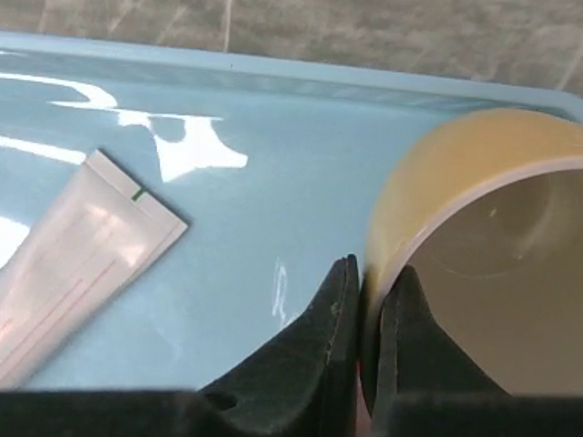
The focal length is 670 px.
What depth does the camera see the surface at (17, 322) at? Answer in a sentence.
Seen from the camera, the surface at (17, 322) lies at a depth of 11.2 inches.
Is the surface at (36, 116) less than 8 inches out from the lens? (Y/N)
N
Which one is deeper in the image, the surface at (539, 34) or the surface at (97, 51)? Answer in a sentence.
Of the surface at (97, 51) and the surface at (539, 34), the one sitting further away is the surface at (539, 34).
Say the depth of the surface at (96, 128). Answer in a sentence.
Along the camera's viewing axis, the surface at (96, 128) is 11.5 inches out.
depth from camera for the surface at (243, 62)
Answer in a sentence.
The camera depth at the surface at (243, 62) is 8.2 inches.
Along the viewing direction, how far away is the surface at (494, 268)? Answer in a sentence.
From the viewpoint of this photo, the surface at (494, 268) is 8.1 inches away.
Tell me the distance between the surface at (36, 116) and the surface at (97, 51). Answer in a sentence.
The distance of the surface at (36, 116) from the surface at (97, 51) is about 3.8 inches.
